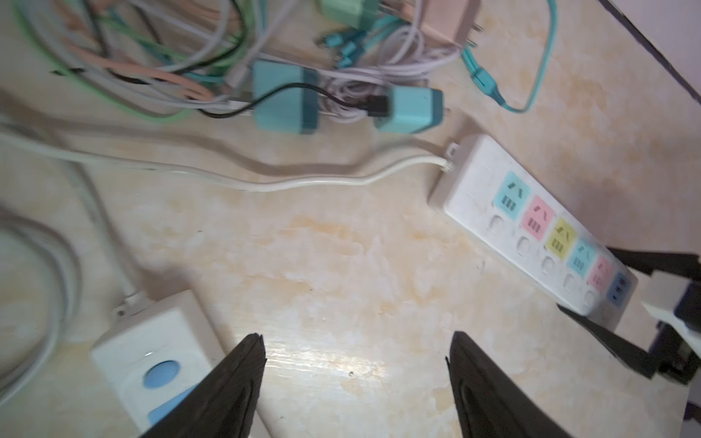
The distance from the gripper fingertips to the teal plug at (x=410, y=110) is what in mm? -> About 160 millimeters.
How far past the fingertips, in the pointing direction, is the power strip at (x=531, y=227) in mm? -> About 151 millimeters.
Sideways, where's the power strip at (x=531, y=227) compared to the fingertips in mm? -> Right 183 millimeters.
